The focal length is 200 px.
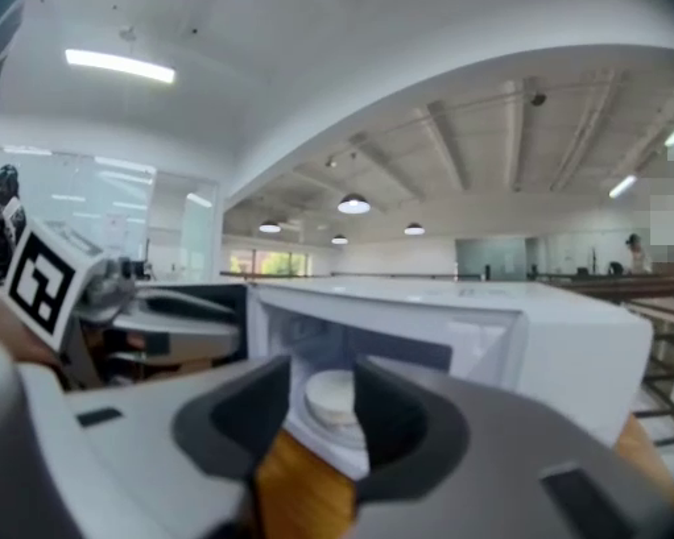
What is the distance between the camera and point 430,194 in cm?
494.6

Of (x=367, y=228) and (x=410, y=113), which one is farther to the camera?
(x=367, y=228)

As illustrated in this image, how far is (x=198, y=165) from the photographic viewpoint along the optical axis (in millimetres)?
2338

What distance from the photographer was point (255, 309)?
0.310 metres

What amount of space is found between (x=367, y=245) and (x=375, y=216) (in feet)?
2.961

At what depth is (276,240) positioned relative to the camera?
5.242 metres

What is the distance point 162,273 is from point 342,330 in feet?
11.147

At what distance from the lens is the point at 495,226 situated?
4027mm

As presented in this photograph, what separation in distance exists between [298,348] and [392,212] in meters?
5.660

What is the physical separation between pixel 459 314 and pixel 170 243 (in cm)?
370.8

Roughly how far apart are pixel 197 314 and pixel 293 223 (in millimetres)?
5578

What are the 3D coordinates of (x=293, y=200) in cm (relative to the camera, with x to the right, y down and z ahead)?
(-121.5, -195.2, 531.9)

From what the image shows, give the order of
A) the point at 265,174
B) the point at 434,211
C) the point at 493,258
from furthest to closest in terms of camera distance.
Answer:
the point at 434,211 → the point at 493,258 → the point at 265,174

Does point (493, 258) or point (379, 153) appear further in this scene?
point (493, 258)

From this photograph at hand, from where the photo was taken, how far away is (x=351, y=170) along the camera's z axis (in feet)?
13.078

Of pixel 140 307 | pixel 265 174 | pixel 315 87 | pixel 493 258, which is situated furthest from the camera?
pixel 493 258

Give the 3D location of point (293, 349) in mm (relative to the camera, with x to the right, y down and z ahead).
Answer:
(-93, 177, 410)

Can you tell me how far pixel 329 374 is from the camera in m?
0.292

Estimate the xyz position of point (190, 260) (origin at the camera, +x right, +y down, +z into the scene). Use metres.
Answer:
(-2.337, -0.134, 2.675)

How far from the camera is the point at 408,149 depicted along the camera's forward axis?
3366 millimetres

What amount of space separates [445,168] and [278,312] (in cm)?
475.6

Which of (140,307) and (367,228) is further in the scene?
(367,228)

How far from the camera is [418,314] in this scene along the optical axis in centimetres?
15.0
